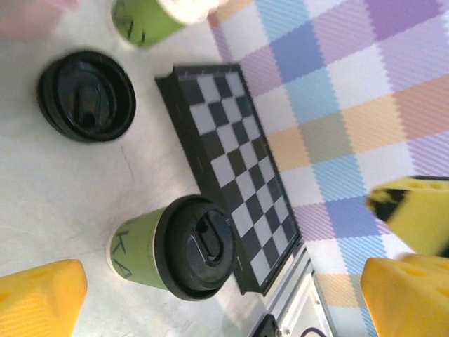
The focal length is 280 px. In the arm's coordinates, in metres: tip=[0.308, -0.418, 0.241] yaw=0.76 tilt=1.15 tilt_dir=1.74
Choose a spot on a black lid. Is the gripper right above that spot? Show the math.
Black lid: at (86, 97)
Spot straight below the gripper: (10, 283)
Gap right in the picture ≈ 0.013 m
Gap up in the picture ≈ 0.171 m
Picture right, in the arm's axes = (cos(yaw), sin(yaw)) = (cos(0.76), sin(0.76)) = (0.725, 0.689)
Picture up, in the arm's axes = (-sin(yaw), cos(yaw)) = (-0.689, 0.725)
Move = gap right · picture right + gap up · picture up = 0.013 · (0.725, 0.689) + 0.171 · (-0.689, 0.725) = (-0.108, 0.133) m
Target = tip + move = (0.308, -0.418) + (-0.108, 0.133) = (0.200, -0.285) m
Distance to move = √((-0.108)² + 0.133²) = 0.171 m
Lined up (within 0.02 m)? 0.171 ≥ 0.02, so no
